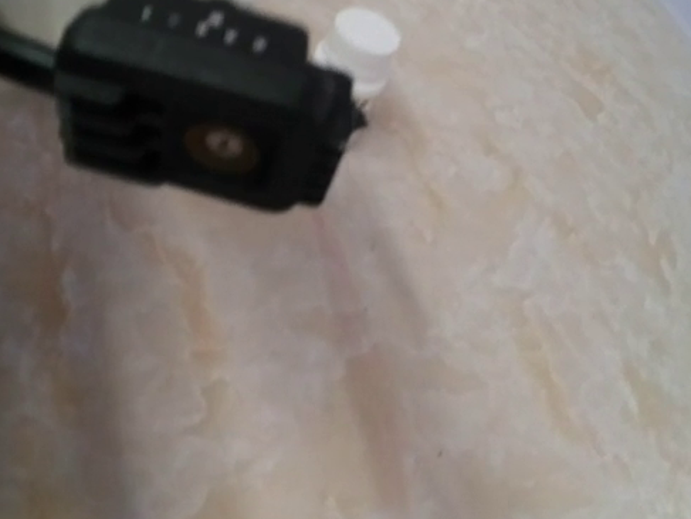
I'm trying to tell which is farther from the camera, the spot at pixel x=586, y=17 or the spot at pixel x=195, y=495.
The spot at pixel x=586, y=17 lies farther out.

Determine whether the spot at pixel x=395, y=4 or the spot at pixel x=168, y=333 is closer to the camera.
The nearer one is the spot at pixel x=168, y=333.

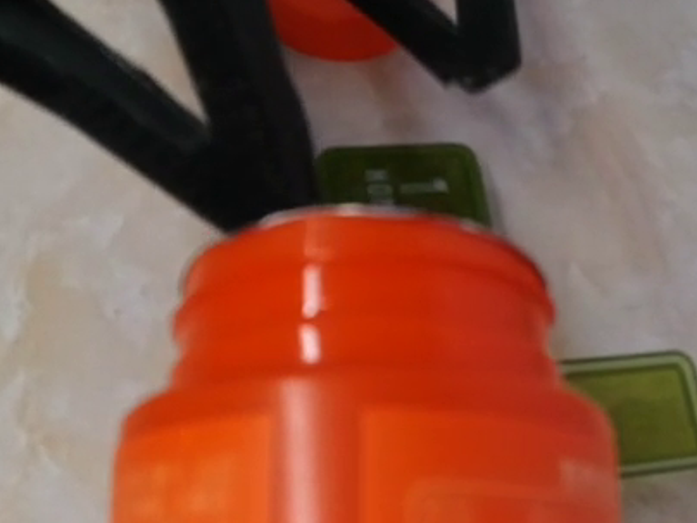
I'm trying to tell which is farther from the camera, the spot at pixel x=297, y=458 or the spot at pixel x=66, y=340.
The spot at pixel x=66, y=340 lies farther out.

